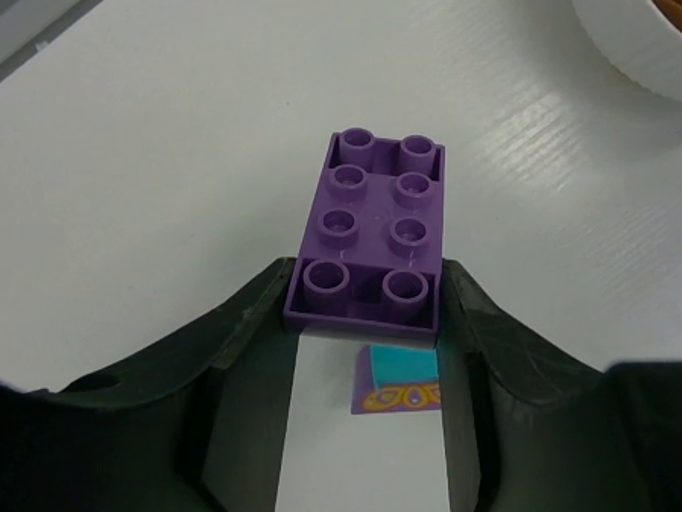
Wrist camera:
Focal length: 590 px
> What's the depth of the white table at (126, 139) in this frame in millimeters?
~312 mm
> Please tell me the depth of the purple brick at (372, 222) as seen from the camera. (in millimeters)
~135 mm
> dist the purple brick at (372, 222) to the white table at (126, 139) in millimeters?
~225 mm
> What's the actual width across the purple brick at (372, 222) in millimeters?
~31 mm
